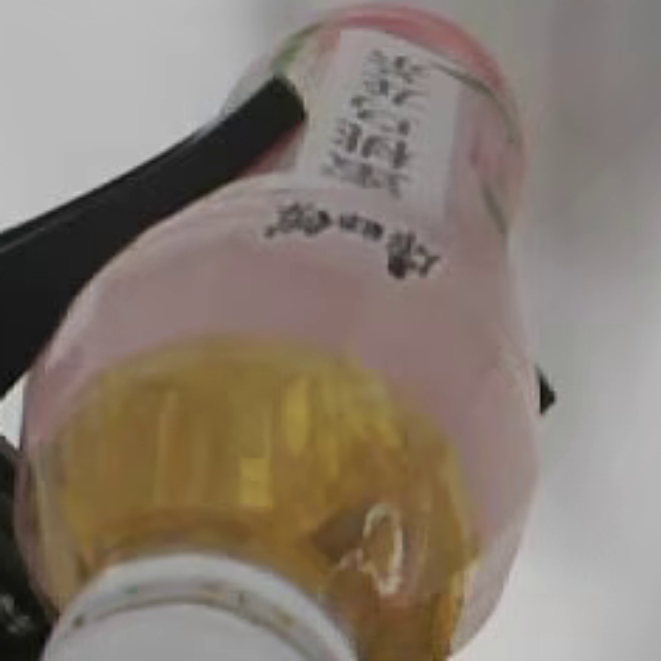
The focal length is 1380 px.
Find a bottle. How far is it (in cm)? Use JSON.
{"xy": [285, 395], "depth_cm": 13.9}
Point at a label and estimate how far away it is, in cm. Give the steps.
Position in the image: (386, 97)
Opposite edges: (311, 92), (453, 138)
Size in the image = sqrt((453 - 311)^2 + (138 - 92)^2) = 149 px
Actual size ≈ 2.4 cm
Distance = focal length * actual size / size in the image = 1380 * 2.4 / 149 = 22.2 cm
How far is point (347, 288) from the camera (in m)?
0.150
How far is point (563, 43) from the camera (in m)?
0.298
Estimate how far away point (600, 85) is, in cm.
29.6
